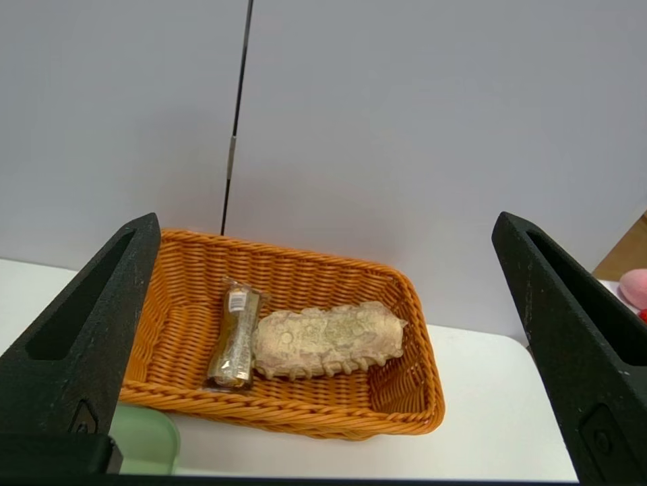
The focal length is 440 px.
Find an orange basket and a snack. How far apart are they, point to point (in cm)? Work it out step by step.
Orange basket: at (368, 399), depth ≈ 43.8 cm
Snack: at (312, 343), depth ≈ 42.4 cm
Difference in the image plane ≈ 8.2 cm
Depth difference = 43.8 - 42.4 = 1.4 cm
Distance = √(difference in the image plane² + depth difference²) = √(8.2² + 1.4²) = 8.3 cm
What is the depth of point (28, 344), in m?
0.078
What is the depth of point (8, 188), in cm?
44.7
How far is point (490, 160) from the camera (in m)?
0.408
